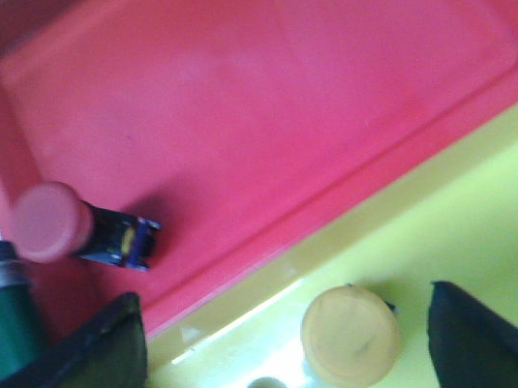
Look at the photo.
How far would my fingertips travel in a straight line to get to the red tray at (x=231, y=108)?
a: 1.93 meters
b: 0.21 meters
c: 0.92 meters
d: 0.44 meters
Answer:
b
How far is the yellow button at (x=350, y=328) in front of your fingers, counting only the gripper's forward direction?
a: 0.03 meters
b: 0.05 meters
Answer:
b
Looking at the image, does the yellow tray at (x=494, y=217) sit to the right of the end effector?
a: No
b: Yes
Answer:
b
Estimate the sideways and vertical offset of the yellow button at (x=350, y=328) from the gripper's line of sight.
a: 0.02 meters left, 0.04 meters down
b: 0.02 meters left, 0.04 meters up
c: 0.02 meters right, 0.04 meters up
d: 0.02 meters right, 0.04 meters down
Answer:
d
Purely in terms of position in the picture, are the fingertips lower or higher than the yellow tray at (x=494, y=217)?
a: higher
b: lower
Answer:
b
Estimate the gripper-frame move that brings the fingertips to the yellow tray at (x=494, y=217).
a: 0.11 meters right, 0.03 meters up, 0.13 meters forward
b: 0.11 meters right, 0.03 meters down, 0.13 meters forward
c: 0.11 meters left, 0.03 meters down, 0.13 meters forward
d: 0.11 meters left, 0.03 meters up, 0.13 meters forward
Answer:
b
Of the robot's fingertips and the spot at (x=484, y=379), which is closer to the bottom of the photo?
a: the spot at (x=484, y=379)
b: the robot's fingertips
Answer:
a
